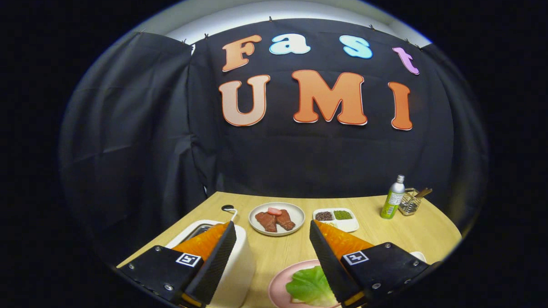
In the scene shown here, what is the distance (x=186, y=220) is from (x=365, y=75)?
3.689ft

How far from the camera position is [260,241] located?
37.6 centimetres

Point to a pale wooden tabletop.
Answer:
[405,229]

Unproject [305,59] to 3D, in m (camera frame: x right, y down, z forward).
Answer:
(0.164, -0.577, 0.625)

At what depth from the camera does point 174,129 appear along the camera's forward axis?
73.6 centimetres

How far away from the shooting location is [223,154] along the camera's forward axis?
0.872 metres

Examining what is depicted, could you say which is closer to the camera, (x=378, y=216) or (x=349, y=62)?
(x=378, y=216)

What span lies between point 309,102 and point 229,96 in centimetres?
45.0

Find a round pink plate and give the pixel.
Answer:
[280, 284]

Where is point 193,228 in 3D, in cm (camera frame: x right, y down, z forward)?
(-15.8, 16.5, 22.5)

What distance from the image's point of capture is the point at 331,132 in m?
0.681

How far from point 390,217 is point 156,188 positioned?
1141 mm

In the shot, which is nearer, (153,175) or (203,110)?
(153,175)

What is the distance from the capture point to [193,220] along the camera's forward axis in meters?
0.458

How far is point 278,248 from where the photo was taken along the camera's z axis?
345 mm

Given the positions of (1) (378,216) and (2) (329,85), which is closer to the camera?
(1) (378,216)

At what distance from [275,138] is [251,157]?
190 millimetres

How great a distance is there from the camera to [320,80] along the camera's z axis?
2.059ft

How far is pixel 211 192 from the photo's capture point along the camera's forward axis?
3.057ft
